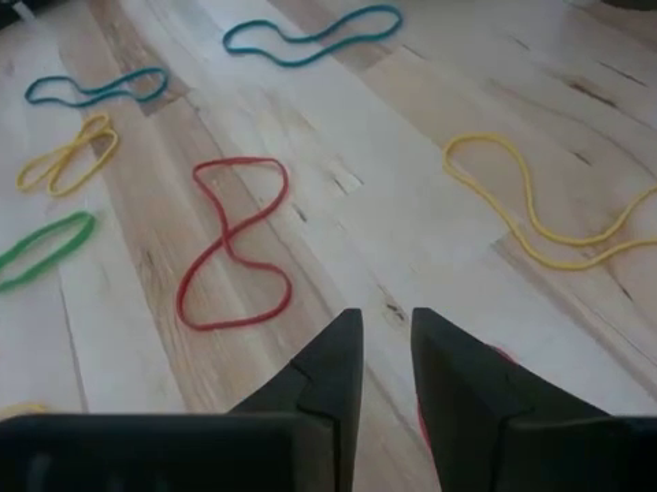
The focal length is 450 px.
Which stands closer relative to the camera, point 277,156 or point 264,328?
point 264,328

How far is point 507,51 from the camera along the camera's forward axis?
0.260 m

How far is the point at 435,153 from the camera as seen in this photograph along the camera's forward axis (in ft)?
0.770

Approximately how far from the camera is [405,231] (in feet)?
0.706

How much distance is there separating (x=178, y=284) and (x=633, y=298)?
21.1 centimetres

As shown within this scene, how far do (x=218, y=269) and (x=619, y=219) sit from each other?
19.2cm

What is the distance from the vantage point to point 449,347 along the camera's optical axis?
8.1 cm

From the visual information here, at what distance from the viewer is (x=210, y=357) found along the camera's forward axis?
21.0 cm

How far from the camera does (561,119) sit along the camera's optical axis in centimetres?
22.3

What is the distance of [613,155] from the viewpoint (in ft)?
0.670

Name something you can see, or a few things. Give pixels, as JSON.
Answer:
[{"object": "red band", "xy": [227, 235]}]

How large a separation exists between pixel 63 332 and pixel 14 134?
213mm

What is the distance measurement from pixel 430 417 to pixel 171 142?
26.8 cm

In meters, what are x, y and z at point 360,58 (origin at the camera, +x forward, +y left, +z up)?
(0.294, -0.022, 0.125)

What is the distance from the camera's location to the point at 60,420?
0.119 ft

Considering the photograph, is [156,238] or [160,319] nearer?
[160,319]

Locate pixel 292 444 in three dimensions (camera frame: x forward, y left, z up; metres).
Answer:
(0.036, 0.003, -0.016)

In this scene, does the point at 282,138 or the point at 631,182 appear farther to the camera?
the point at 282,138
